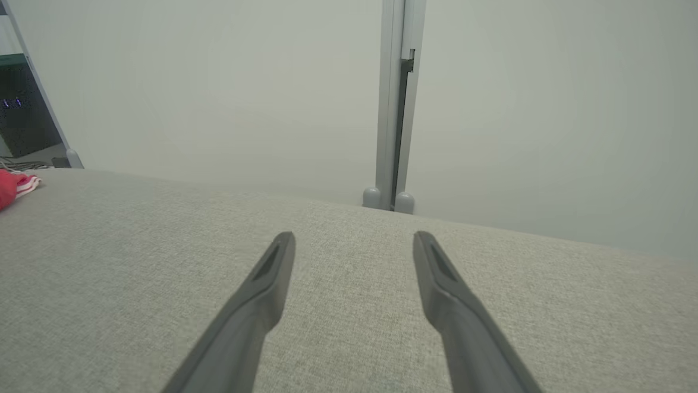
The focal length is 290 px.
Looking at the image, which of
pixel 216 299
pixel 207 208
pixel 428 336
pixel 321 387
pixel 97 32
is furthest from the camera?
pixel 97 32

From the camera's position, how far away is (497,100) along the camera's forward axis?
0.486 meters

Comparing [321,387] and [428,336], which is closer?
[321,387]

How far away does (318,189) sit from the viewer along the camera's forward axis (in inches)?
26.61

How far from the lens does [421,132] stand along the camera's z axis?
54.8 cm

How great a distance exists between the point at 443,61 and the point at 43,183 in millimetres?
598

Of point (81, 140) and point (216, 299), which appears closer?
point (216, 299)

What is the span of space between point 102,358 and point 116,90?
0.828m

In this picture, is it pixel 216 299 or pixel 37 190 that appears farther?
pixel 37 190

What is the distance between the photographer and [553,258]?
9.27 inches

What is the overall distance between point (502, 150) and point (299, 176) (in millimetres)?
414

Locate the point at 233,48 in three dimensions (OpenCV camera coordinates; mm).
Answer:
(-227, -291, 592)

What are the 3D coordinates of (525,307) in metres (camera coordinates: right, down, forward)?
(0.111, 0.070, 0.180)

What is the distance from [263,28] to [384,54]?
232mm

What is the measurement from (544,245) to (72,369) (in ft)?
1.096

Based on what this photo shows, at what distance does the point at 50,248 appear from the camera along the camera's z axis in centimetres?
22.6

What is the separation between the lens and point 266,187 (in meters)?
0.719

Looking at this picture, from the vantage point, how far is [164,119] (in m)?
0.729

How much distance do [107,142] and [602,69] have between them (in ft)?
3.725

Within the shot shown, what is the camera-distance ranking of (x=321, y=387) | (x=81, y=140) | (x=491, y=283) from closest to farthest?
(x=321, y=387) → (x=491, y=283) → (x=81, y=140)

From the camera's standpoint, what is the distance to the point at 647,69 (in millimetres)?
403

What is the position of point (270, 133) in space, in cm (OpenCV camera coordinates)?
(-17.2, -13.6, 65.1)

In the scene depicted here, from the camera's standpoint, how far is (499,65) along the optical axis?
46.5 cm
